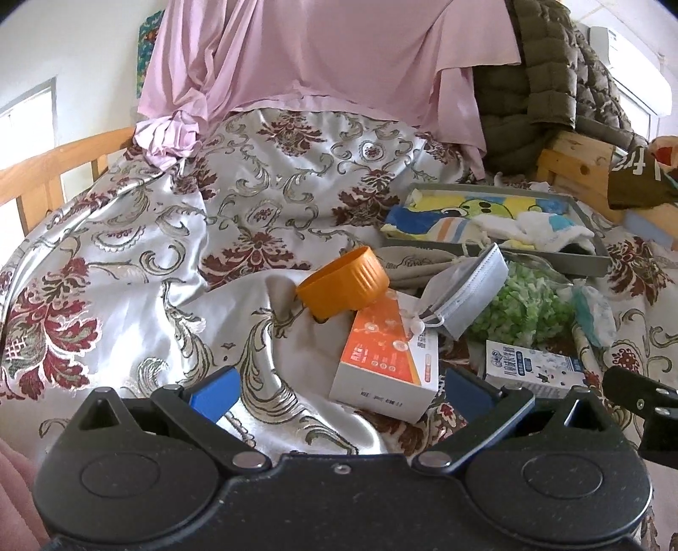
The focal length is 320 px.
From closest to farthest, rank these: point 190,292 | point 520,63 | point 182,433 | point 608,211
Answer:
point 182,433 → point 190,292 → point 608,211 → point 520,63

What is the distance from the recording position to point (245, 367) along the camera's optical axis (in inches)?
9.87

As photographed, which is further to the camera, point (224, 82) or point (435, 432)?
point (224, 82)

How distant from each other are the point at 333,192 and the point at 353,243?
15.6 centimetres

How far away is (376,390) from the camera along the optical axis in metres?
0.23

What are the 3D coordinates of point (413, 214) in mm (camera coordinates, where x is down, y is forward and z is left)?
(-148, 576, -133)

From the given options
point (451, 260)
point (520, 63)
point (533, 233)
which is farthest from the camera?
point (520, 63)

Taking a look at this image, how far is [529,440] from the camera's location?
6.1 centimetres

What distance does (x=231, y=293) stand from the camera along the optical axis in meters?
0.30

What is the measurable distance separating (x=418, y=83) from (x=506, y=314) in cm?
93.8

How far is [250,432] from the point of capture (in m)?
0.20

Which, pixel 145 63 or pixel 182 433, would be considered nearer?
pixel 182 433

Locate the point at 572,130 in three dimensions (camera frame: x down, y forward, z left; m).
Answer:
(-0.432, 0.595, -0.611)

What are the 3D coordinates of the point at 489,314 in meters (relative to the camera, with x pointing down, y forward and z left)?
(0.023, 0.308, -0.154)

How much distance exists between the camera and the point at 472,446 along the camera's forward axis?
6.3 centimetres

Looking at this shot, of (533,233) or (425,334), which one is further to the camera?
(533,233)

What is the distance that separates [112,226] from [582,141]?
98.0 cm

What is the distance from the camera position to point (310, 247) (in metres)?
0.48

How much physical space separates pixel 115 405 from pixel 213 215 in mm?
509

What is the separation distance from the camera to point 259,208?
1.776 ft

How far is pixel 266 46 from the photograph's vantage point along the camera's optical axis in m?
0.80

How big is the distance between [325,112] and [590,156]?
0.68 meters

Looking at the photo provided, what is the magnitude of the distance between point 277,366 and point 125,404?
17.7 centimetres
